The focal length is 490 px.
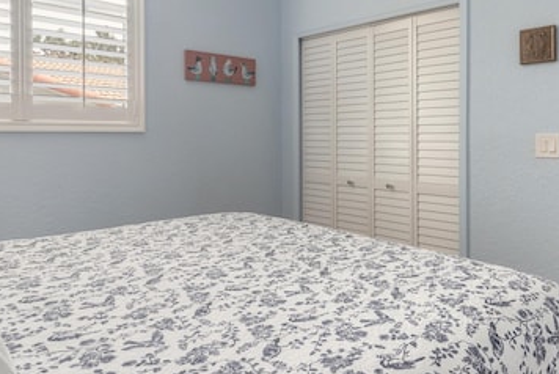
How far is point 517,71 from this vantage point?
7.41 ft

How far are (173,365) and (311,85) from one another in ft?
9.20

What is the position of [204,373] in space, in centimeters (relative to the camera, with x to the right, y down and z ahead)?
(-12, 31, 88)

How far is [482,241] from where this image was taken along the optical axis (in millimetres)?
2505

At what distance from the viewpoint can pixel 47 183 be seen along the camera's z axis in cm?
276

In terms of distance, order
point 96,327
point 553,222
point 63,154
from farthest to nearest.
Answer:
point 63,154
point 553,222
point 96,327

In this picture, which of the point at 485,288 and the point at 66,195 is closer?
the point at 485,288

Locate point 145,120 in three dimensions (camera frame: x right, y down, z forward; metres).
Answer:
(-0.79, -0.41, 3.02)

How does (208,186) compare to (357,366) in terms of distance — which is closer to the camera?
(357,366)

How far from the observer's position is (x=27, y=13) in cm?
259

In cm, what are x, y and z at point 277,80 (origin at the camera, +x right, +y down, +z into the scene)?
(-1, -81, 366)

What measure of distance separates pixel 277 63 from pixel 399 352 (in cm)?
301

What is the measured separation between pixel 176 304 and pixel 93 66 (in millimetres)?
2017

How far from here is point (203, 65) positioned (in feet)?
10.6

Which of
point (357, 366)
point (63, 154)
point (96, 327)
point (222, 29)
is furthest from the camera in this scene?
point (222, 29)

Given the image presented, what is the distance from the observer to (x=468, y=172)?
8.29 feet

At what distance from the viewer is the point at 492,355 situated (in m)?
0.98

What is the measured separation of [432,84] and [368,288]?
181 cm

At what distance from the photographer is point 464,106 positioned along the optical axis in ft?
8.18

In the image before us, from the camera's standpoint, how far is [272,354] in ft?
3.06

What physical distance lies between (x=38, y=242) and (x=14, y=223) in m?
0.87

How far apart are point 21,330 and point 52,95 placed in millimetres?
1905

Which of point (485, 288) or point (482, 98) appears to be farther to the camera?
point (482, 98)
